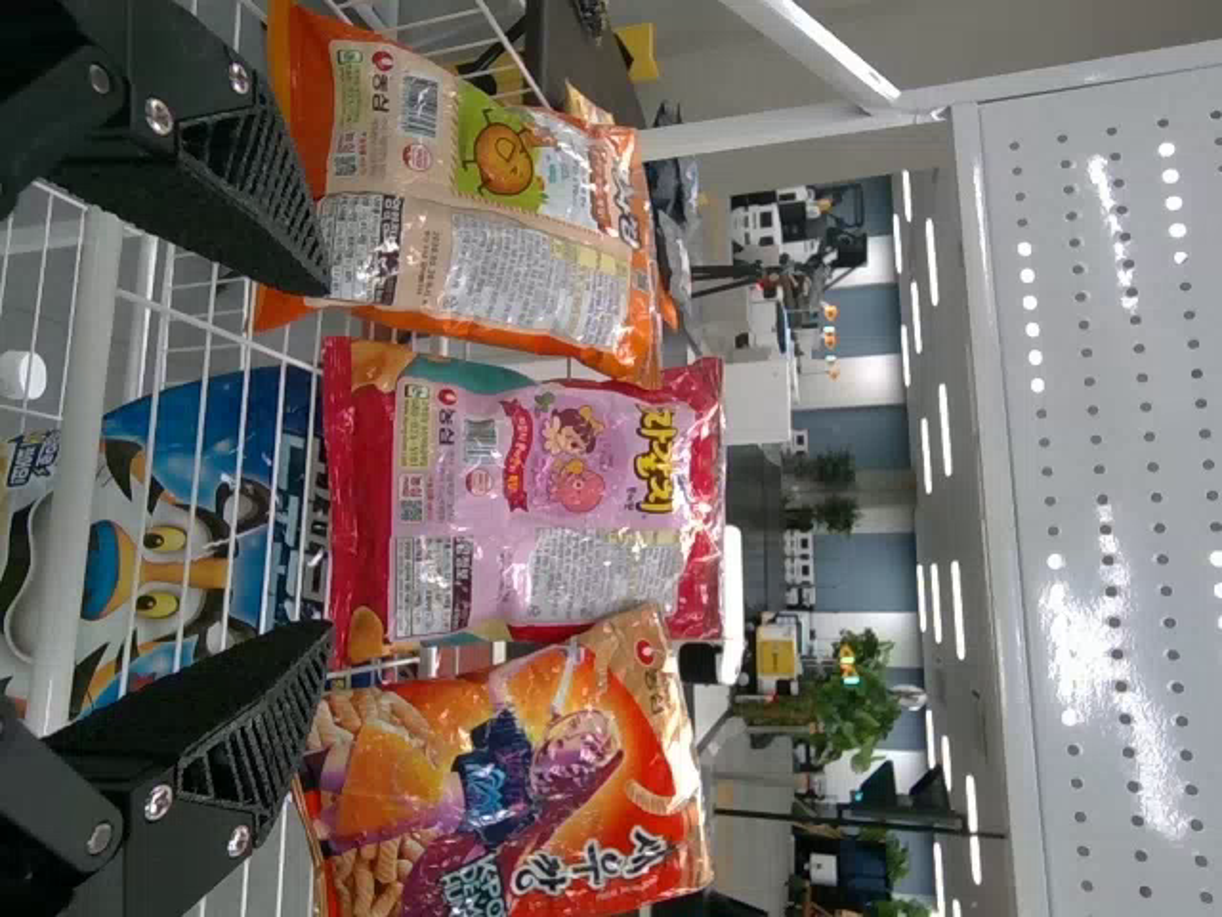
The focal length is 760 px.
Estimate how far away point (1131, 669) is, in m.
0.377
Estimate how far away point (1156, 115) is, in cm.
41.5
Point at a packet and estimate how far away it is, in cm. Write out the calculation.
Position in the image: (520, 788)
Opposite edges: (312, 843), (691, 744)
Apparent size = √((691 - 312)² + (843 - 744)²) = 392 px
Actual size ≈ 20.9 cm
Distance from the camera = focal length × actual size / apparent size = 760 × 20.9 / 392 = 40.5 cm
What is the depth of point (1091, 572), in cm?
38.9
